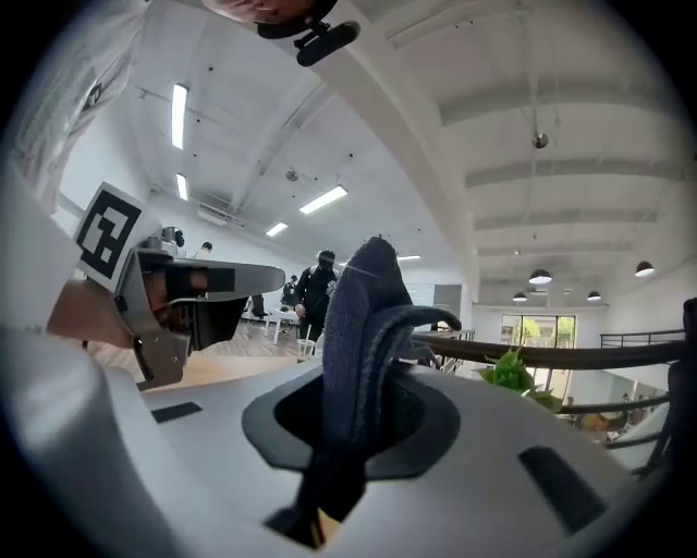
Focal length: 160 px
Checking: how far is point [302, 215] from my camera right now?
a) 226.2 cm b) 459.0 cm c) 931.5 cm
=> b) 459.0 cm
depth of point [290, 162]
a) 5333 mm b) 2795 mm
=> b) 2795 mm
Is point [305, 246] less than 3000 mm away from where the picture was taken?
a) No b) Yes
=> a) No
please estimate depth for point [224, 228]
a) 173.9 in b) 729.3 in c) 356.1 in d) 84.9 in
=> a) 173.9 in
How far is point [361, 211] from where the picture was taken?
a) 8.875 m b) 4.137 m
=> b) 4.137 m
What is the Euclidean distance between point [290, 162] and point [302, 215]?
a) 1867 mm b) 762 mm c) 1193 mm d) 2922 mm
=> a) 1867 mm
